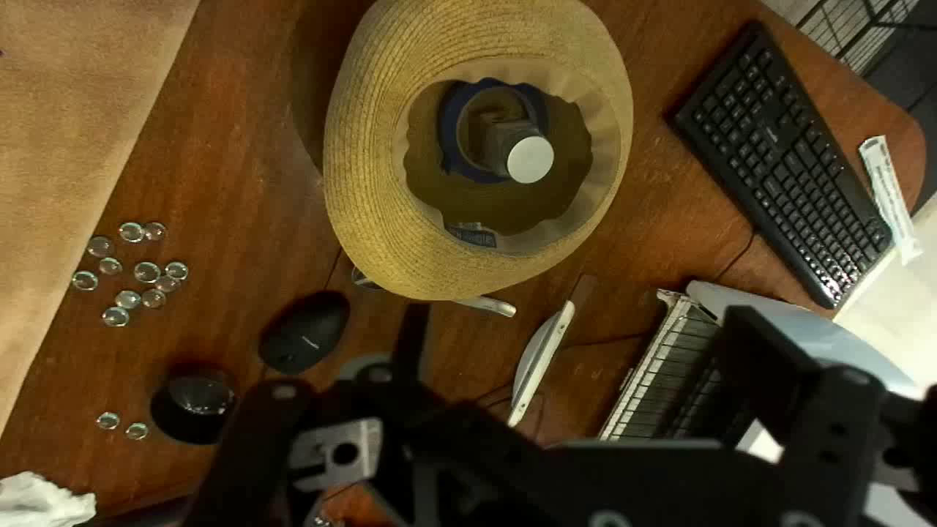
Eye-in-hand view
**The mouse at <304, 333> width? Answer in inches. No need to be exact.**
3

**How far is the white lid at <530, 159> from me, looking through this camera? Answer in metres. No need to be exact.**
0.46

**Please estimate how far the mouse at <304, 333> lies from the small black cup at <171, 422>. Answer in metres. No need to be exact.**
0.17

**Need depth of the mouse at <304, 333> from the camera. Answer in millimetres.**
553

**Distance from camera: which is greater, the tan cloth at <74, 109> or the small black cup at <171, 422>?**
small black cup

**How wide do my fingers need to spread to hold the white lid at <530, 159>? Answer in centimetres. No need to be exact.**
4

